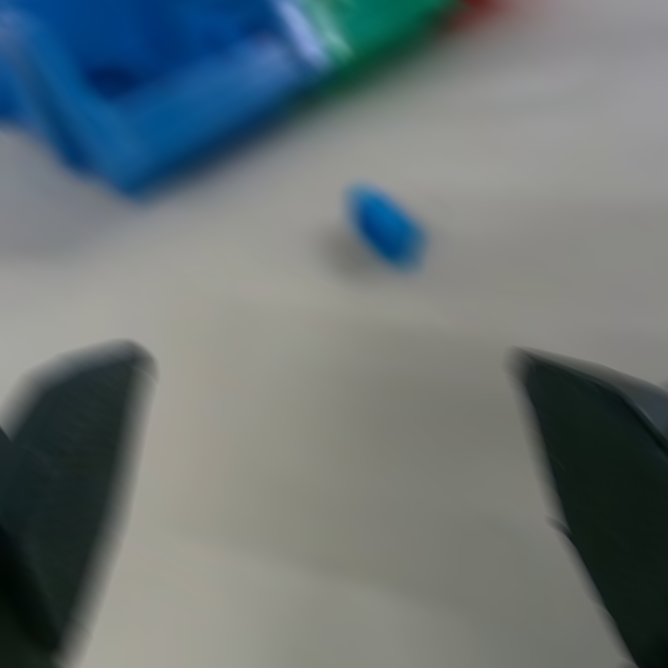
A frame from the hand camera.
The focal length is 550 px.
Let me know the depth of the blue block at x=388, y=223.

195 mm

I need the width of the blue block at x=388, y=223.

19 mm

